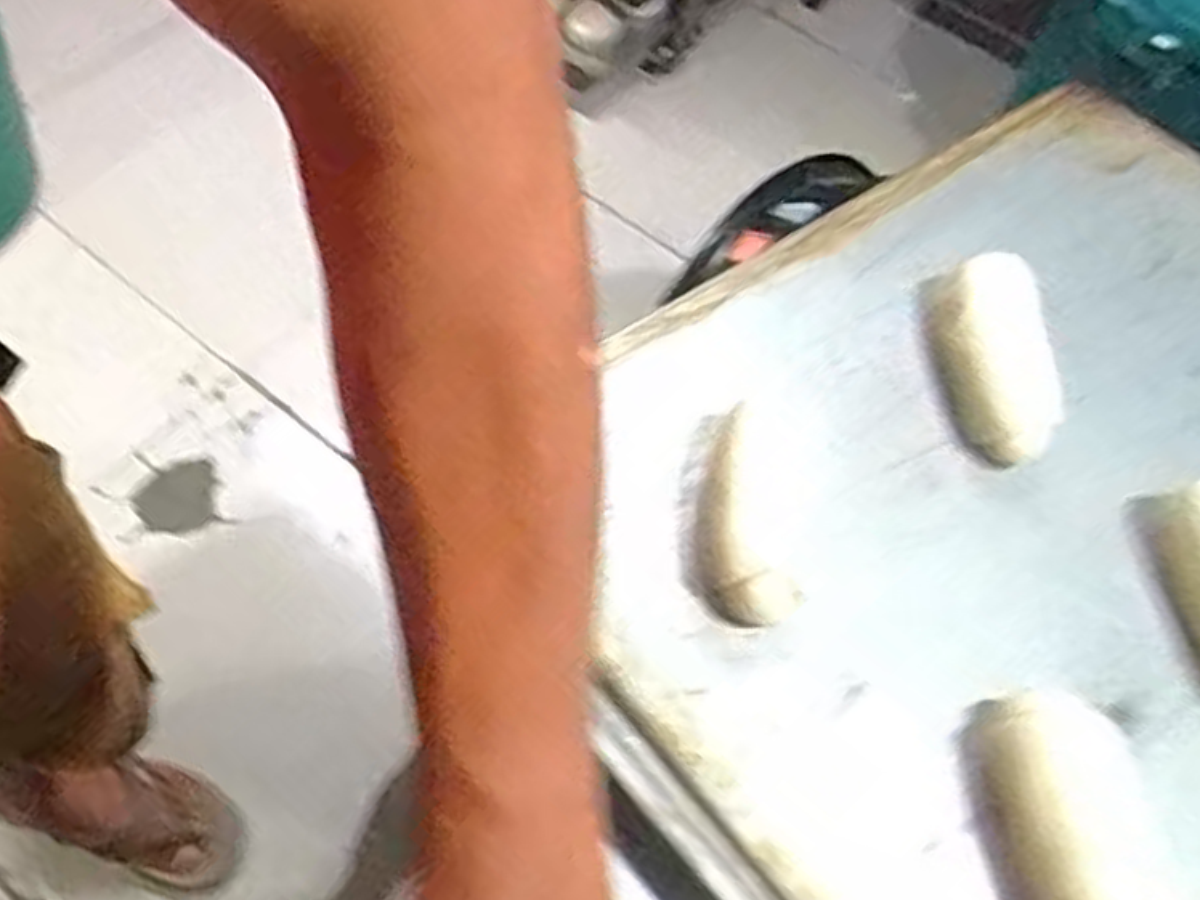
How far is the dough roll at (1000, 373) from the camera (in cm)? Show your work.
Endpoints: (968, 259), (1020, 465)
Real size ≈ 9.2 cm
Size in pixels = sqrt((1020 - 968)^2 + (465 - 259)^2) = 212 px
Focal length ≈ 1090 px
Distance = focal length * real size / size in pixels = 1090 * 9.2 / 212 = 47.3 cm
